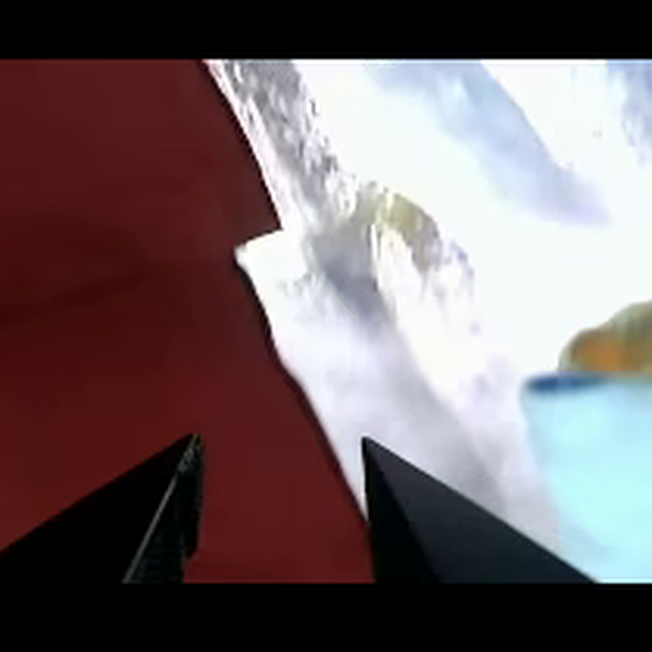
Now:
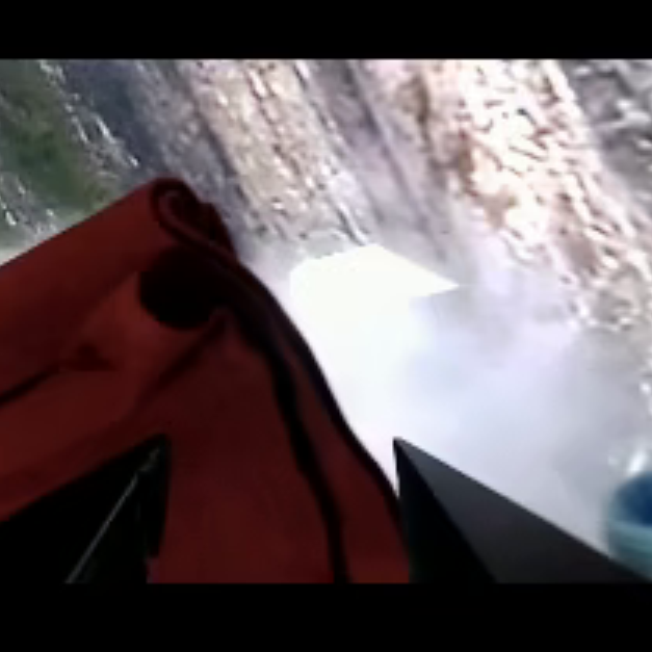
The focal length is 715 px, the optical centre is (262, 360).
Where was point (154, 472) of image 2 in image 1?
on the gripper
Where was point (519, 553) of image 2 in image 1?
on the gripper
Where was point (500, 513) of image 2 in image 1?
on the gripper
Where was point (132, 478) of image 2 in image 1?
on the gripper
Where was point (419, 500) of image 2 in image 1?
on the gripper
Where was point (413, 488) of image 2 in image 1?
on the gripper
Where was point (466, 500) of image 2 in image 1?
on the gripper
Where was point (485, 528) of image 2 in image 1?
on the gripper
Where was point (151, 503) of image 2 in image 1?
on the gripper
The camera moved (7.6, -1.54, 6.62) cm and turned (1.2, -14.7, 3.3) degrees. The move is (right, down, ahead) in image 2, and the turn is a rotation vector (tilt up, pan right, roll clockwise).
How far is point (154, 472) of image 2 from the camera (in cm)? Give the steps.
Same point in image 1: it moves with the camera, so can't triangulate
Estimated depth ≈ 14.9 cm
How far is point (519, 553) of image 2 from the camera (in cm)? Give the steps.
Same point in image 1: it moves with the camera, so can't triangulate
Estimated depth ≈ 10.8 cm
